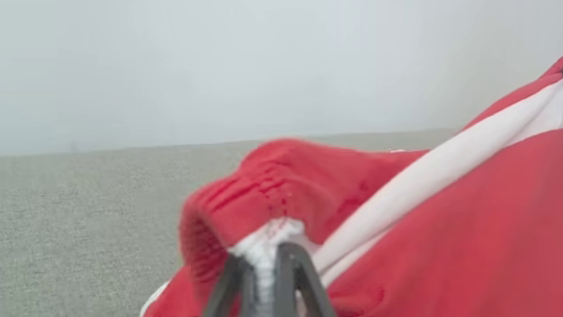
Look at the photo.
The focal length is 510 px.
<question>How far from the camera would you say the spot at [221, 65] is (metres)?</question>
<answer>From where the picture was taken, the spot at [221, 65] is about 0.598 metres away.</answer>
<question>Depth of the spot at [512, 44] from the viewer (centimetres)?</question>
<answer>The depth of the spot at [512, 44] is 81.4 centimetres.</answer>
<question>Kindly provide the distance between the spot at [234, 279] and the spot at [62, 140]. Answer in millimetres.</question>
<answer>The spot at [234, 279] and the spot at [62, 140] are 501 millimetres apart.</answer>
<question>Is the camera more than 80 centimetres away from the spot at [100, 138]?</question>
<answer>no</answer>
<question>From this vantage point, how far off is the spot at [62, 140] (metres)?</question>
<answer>The spot at [62, 140] lies at roughly 0.539 metres from the camera.</answer>
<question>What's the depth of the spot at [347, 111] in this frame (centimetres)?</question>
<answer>In this image, the depth of the spot at [347, 111] is roughly 71.3 centimetres.</answer>
